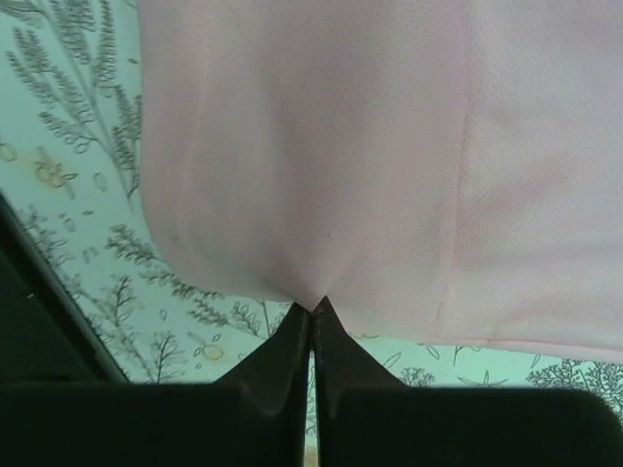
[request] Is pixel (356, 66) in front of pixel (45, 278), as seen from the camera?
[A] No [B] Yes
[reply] B
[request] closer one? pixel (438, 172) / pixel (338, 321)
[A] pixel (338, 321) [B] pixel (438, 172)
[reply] A
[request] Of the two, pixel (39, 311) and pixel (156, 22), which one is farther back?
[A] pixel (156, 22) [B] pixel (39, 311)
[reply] B
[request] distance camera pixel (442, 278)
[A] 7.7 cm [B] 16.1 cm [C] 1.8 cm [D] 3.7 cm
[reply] B
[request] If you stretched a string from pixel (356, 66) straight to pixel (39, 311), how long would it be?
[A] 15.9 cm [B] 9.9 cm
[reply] A
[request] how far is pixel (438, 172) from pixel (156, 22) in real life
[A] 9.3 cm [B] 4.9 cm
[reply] A
